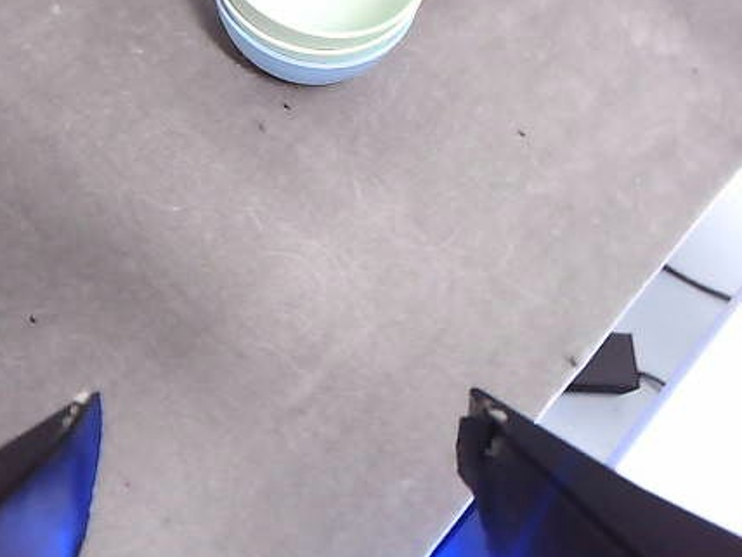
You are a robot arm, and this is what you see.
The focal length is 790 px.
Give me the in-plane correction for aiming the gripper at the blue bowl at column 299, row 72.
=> 1.0 centimeters right, 0.7 centimeters up
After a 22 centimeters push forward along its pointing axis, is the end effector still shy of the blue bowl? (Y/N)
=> Y
